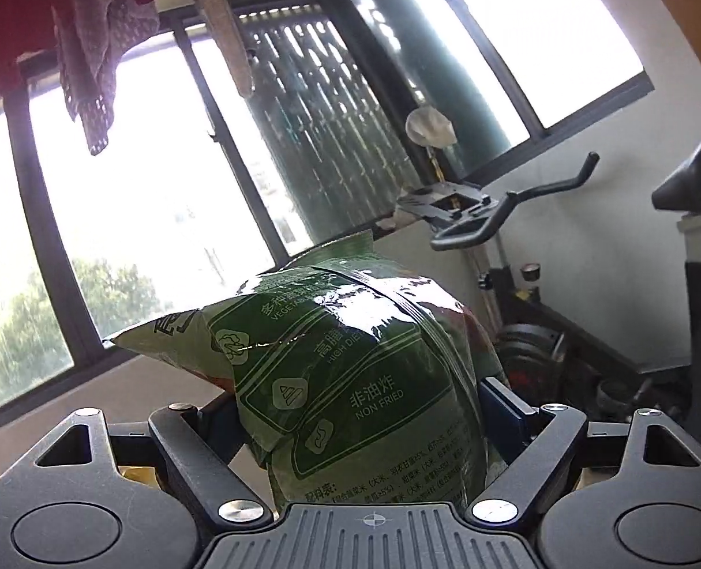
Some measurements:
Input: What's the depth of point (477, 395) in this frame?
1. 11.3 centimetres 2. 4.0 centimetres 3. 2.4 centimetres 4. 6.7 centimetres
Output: 1
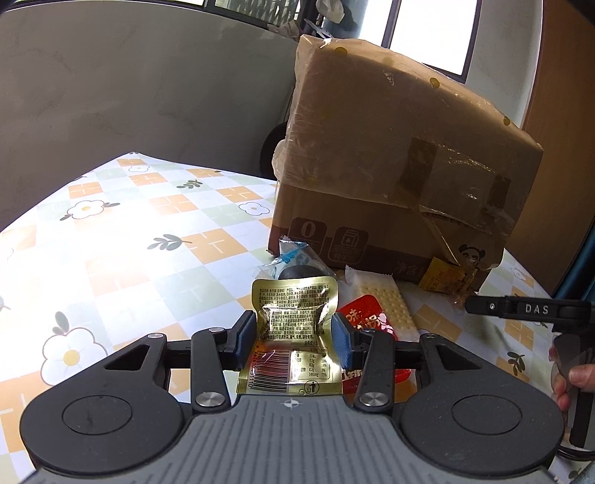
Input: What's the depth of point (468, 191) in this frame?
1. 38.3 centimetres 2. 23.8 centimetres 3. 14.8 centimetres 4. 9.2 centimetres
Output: 2
